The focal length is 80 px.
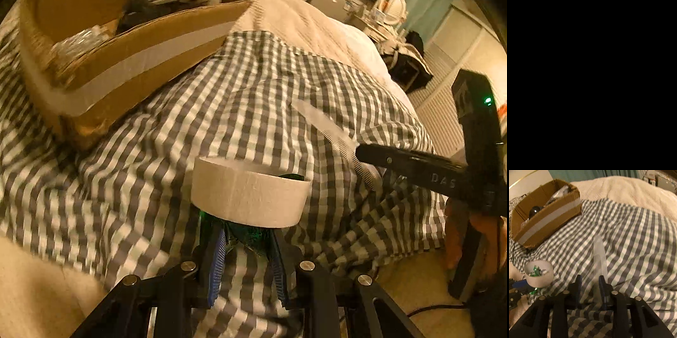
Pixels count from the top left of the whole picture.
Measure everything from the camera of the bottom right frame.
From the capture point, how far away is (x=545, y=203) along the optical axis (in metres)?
0.307

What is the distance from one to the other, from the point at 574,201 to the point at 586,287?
25.9cm

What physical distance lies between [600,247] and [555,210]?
18.2 cm

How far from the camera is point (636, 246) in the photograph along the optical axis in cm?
13.4

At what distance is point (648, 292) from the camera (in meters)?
0.082

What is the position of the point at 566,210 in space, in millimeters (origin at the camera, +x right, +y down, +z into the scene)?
(-89, -150, 235)

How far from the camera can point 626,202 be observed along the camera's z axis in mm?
259

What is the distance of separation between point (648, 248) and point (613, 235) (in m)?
0.084

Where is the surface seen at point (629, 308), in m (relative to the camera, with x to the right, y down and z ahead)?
(0.039, 0.056, 0.063)

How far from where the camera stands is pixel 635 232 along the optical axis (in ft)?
0.470

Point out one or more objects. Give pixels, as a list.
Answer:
- cream textured blanket (635, 192)

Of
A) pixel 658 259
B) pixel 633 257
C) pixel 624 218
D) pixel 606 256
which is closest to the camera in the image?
pixel 658 259

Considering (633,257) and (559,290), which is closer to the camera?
(633,257)

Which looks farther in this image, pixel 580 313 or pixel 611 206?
pixel 611 206

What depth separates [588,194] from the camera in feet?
1.205

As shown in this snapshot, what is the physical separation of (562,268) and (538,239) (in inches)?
6.51

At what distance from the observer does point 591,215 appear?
0.274m

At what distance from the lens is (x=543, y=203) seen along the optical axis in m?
0.301
